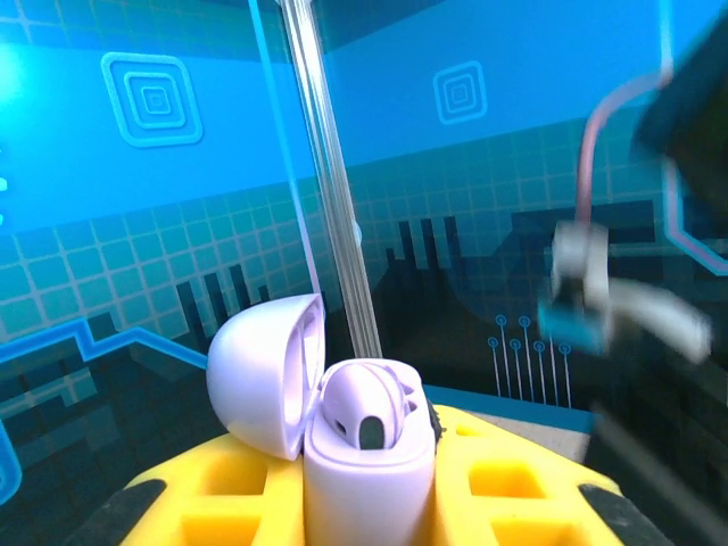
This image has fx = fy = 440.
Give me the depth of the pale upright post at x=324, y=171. 0.783 m
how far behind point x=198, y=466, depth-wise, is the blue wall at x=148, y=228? 0.503 m
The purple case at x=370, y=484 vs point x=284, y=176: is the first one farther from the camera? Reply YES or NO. NO
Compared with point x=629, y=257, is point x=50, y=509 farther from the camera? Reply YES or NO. NO
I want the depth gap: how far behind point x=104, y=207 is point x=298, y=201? 0.234 m
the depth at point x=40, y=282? 0.474 m
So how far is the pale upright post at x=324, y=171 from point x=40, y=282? 0.459 m
